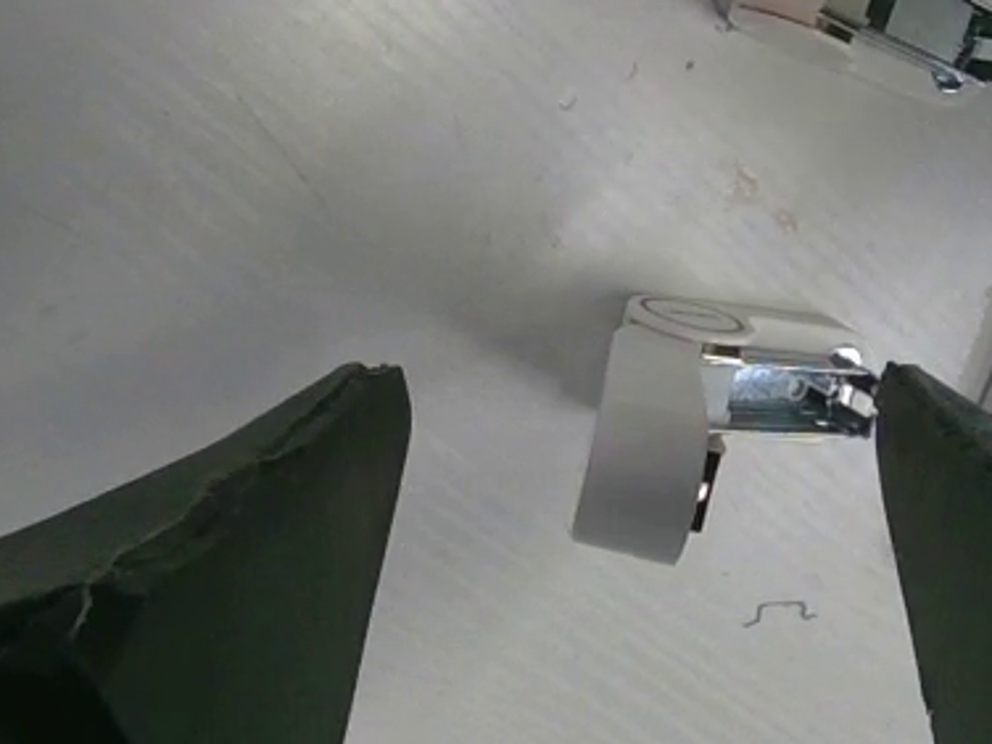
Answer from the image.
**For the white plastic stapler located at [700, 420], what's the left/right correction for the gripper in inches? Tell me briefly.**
0.4 inches to the right, approximately.

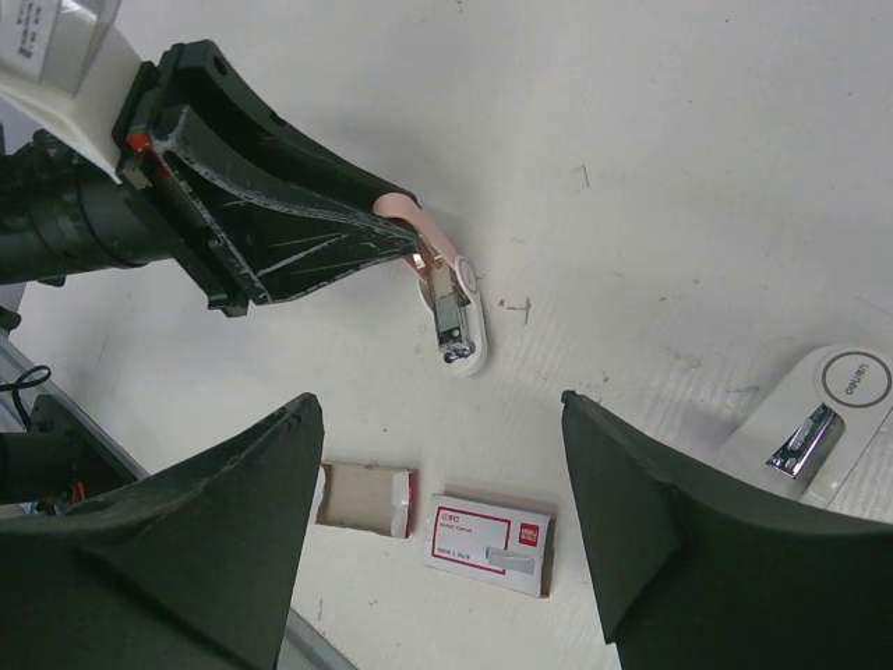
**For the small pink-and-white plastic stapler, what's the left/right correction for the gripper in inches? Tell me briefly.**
0.3 inches to the right, approximately.

